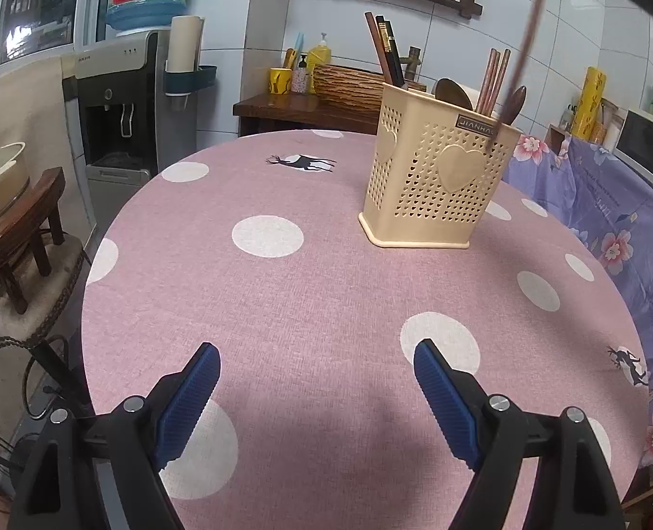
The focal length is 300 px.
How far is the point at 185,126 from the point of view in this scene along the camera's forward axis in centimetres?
81.1

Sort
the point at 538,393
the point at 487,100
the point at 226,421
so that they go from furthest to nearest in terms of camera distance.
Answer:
the point at 487,100
the point at 538,393
the point at 226,421

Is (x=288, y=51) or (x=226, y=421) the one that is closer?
(x=226, y=421)

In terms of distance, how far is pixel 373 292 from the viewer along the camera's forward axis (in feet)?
0.803

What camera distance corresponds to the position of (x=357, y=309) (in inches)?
8.99

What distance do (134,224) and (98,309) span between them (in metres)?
0.120

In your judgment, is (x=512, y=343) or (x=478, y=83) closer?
(x=512, y=343)

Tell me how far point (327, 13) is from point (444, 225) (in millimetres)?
1158

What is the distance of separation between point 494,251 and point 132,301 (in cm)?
39.8

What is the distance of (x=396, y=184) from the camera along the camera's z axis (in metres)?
0.251

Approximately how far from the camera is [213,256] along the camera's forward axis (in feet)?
0.814

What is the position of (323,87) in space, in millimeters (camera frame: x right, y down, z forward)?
(-7, -552, 797)

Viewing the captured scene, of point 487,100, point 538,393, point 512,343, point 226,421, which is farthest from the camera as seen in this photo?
point 487,100

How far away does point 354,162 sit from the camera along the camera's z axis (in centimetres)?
47.5

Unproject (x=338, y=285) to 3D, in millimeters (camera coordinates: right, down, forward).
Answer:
(10, 17, 246)

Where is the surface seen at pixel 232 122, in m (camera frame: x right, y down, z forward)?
(-0.312, -0.479, 0.869)

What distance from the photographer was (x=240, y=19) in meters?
0.637

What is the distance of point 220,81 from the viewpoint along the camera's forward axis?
77.6cm

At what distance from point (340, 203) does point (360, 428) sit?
0.264 metres

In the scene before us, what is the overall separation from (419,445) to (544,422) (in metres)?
0.106

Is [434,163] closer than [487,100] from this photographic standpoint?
Yes

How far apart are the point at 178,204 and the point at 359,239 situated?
8.22 inches

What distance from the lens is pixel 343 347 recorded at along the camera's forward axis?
199mm
